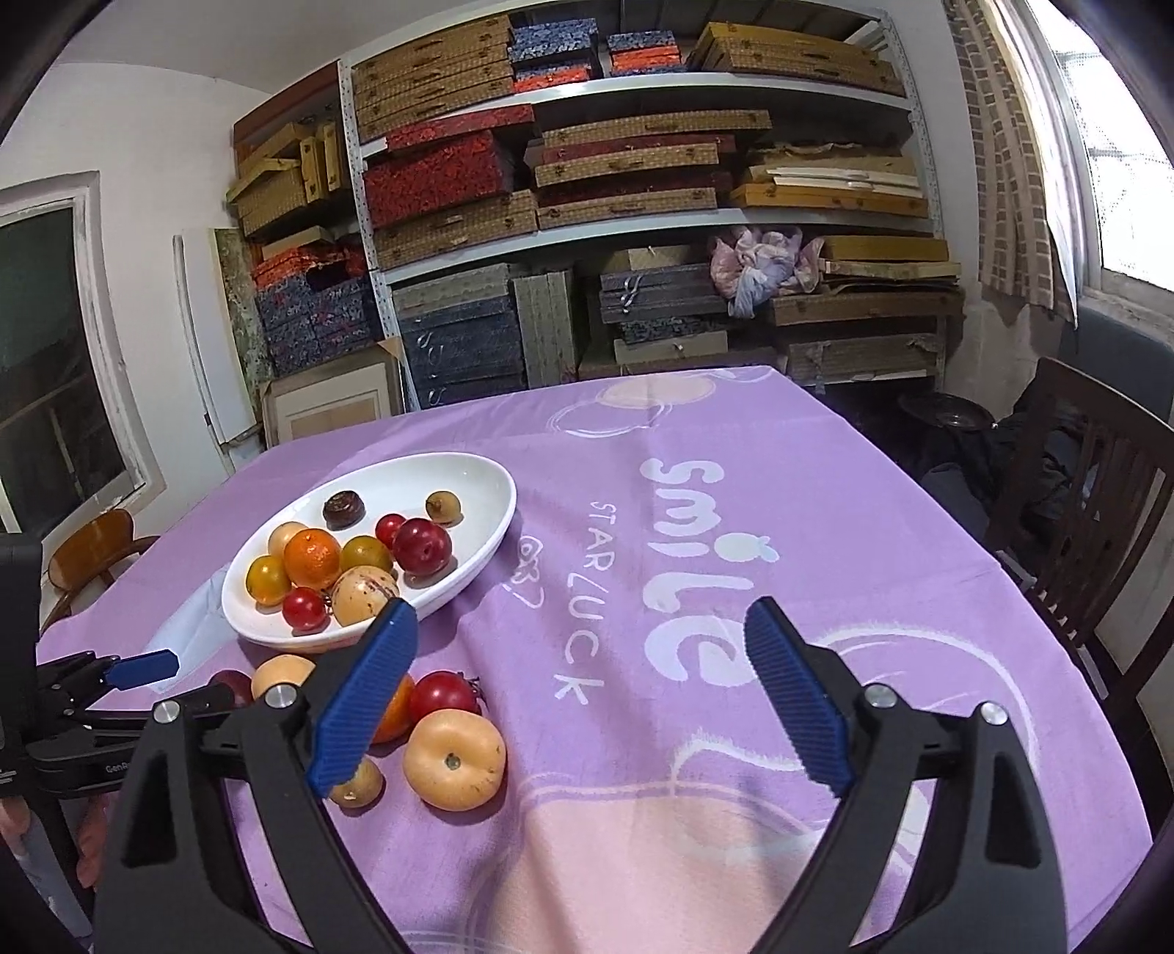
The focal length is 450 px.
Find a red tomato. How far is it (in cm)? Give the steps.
Location: (422, 548)
Edge pixels: (416, 574), (429, 520)
Span in the image = sqrt((429 - 416)**2 + (574 - 520)**2) = 56 px
True span ~ 3.7 cm
Depth = focal length * true span / span in the image = 450 * 3.7 / 56 = 29.7 cm
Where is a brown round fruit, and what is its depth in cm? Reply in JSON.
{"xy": [360, 591], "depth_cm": 23.8}
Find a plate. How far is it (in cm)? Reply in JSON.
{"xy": [397, 485], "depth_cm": 41.9}
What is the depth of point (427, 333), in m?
1.377
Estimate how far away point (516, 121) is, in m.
0.954
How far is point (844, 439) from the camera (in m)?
0.392
